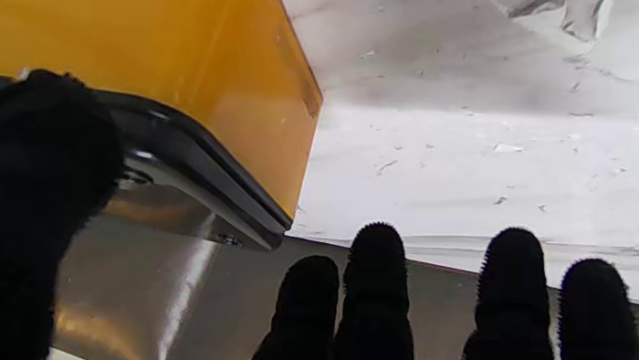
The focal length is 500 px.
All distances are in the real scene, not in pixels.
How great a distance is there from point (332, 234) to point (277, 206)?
0.933 ft

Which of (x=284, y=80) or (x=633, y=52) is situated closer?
(x=633, y=52)

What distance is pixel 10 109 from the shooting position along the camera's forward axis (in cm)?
7.7

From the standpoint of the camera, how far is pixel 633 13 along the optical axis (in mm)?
136

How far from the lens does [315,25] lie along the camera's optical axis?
0.605ft

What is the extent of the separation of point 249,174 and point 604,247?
25.5 centimetres

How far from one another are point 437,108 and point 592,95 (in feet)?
0.20

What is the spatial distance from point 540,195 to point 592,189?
29 mm

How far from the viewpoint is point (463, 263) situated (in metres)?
0.45

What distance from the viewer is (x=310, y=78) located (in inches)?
8.39

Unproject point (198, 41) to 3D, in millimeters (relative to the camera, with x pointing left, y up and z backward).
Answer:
(33, 39, -142)

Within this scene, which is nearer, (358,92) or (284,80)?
(284,80)

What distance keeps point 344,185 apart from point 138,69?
0.704 ft

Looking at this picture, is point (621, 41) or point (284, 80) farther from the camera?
point (284, 80)

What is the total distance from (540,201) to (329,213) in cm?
18.1

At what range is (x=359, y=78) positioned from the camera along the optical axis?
0.21 meters

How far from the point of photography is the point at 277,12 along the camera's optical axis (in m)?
0.18

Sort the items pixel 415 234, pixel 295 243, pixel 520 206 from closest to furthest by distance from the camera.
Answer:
pixel 520 206 → pixel 415 234 → pixel 295 243

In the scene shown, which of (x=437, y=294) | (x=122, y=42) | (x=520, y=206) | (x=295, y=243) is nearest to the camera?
(x=122, y=42)

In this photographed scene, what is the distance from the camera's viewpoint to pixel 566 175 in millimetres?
236

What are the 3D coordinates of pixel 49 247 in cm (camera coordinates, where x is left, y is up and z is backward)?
(3.8, -0.9, -7.2)

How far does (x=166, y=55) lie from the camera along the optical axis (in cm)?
14.0

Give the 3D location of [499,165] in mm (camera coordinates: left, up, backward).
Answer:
(-91, 7, -246)
